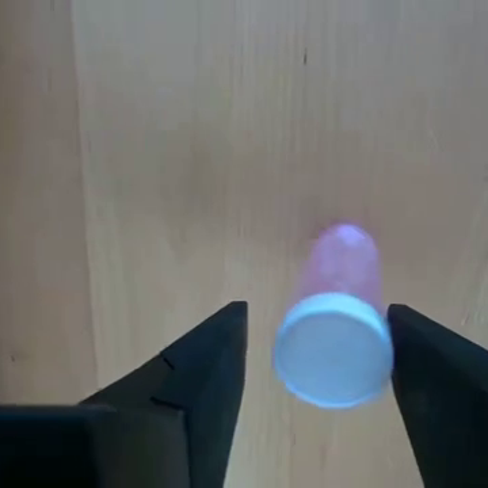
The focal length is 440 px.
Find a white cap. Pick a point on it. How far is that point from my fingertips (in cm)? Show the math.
Where the fingertips would meet: at (319, 324), depth: about 11.0 cm
White cap: at (334, 343), depth: about 8.9 cm
Forward = object depth - fingertip depth = 8.9 - 11.0 = -2.1 cm
Right of the fingertips: about 0.1 cm
Down from the fingertips: about 0.0 cm
Distance = sqrt(forward^2 + right^2 + down^2) = sqrt((-2.1)^2 + 0.1^2 + 0.0^2) = 2.1 cm
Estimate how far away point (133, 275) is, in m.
0.155
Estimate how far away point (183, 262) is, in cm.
15.3
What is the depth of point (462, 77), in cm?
13.3
